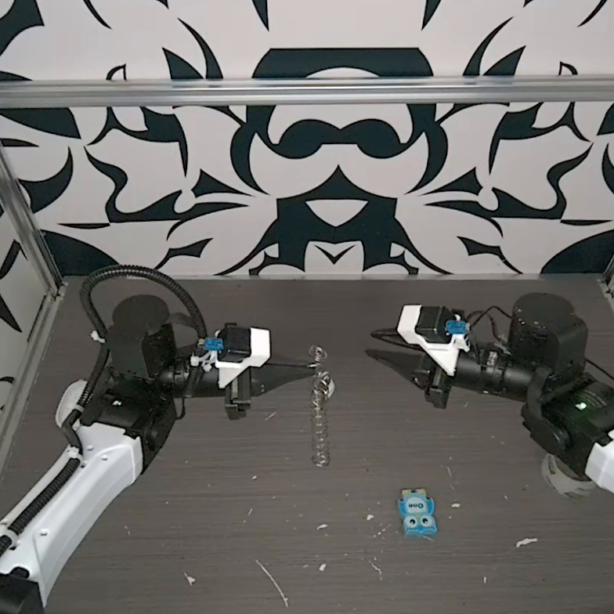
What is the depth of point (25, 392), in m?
1.092
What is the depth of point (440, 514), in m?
0.907
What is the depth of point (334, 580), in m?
0.854
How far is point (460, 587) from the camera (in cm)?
85.0
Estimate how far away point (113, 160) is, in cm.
105.5
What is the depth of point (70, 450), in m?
0.547
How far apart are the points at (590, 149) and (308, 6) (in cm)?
55.5
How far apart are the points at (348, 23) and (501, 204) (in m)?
0.455
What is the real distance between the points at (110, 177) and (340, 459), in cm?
65.3
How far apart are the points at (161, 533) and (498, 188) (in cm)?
84.9
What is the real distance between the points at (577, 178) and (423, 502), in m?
0.658
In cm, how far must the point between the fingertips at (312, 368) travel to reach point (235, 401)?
10.3
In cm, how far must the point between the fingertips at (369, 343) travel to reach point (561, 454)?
24.0
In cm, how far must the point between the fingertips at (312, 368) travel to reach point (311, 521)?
32.8
